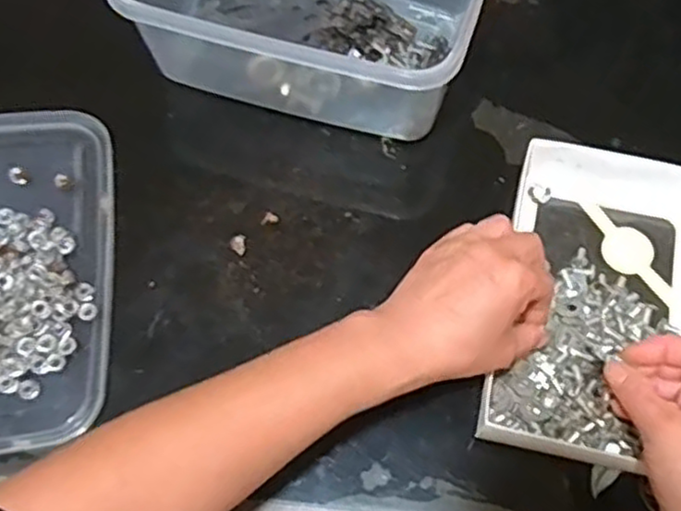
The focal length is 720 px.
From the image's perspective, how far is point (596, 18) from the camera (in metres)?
0.612

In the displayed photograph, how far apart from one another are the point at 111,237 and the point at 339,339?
8.47 inches

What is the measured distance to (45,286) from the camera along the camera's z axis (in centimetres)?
48.2

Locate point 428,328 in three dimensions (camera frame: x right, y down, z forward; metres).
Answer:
(0.047, 0.039, 0.375)

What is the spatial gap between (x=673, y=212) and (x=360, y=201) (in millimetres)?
224

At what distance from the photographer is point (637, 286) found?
0.478 meters

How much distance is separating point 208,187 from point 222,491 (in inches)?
9.65

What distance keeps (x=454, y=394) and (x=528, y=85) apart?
29.1 cm

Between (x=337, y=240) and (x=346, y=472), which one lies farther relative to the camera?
(x=337, y=240)

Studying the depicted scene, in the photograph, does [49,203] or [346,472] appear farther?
[49,203]

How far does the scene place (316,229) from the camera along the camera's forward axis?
0.512 metres

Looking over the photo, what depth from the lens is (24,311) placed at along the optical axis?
0.471m

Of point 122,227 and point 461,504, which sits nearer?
point 461,504

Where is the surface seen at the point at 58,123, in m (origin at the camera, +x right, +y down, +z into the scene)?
(-0.200, -0.094, 0.545)

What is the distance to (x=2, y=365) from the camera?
46.5cm

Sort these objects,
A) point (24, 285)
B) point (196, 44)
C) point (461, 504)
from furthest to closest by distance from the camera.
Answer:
point (196, 44), point (24, 285), point (461, 504)

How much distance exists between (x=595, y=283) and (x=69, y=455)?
1.104 feet

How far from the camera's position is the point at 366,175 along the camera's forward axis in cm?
53.2

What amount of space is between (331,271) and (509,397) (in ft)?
0.487

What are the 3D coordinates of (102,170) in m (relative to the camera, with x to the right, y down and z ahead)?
(-0.165, -0.059, 0.528)

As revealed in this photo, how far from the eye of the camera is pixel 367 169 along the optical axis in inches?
21.04

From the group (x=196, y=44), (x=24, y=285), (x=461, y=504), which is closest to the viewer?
(x=461, y=504)

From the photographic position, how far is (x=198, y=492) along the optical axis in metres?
0.340
